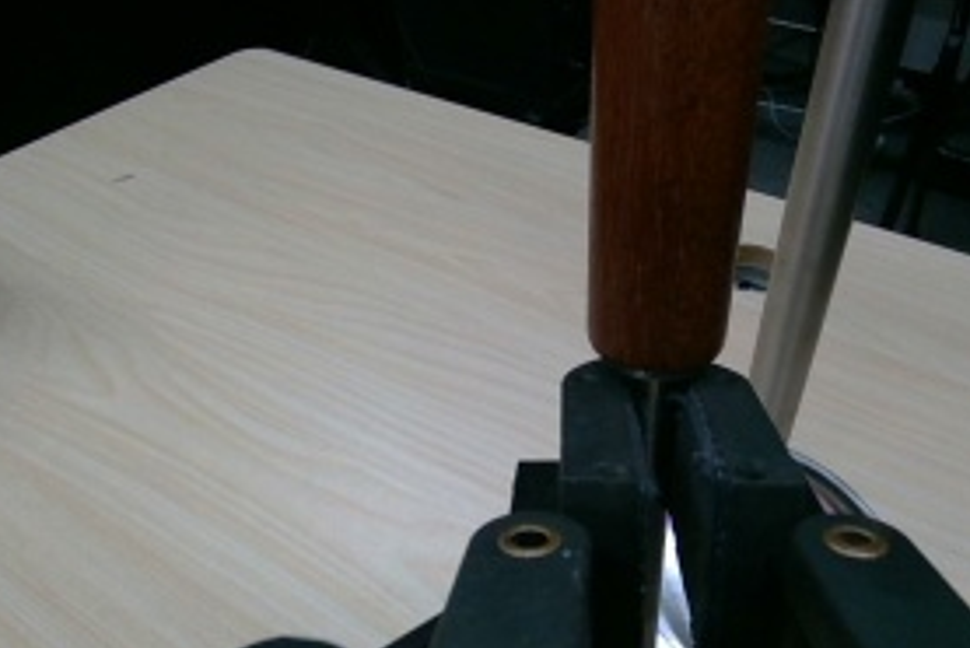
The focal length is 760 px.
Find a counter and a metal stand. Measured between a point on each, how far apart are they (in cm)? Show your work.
Counter: pixel (159, 359), depth ≈ 42.5 cm
Metal stand: pixel (824, 201), depth ≈ 19.5 cm
Offset in the image plane ≈ 30.2 cm
Depth offset = 42.5 - 19.5 = 23.0 cm
Distance = √(offset in the image plane² + depth offset²) = √(30.2² + 23.0²) = 38.0 cm
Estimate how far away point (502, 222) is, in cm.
51.7
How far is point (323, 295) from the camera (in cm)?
46.4
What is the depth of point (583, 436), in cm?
8.4
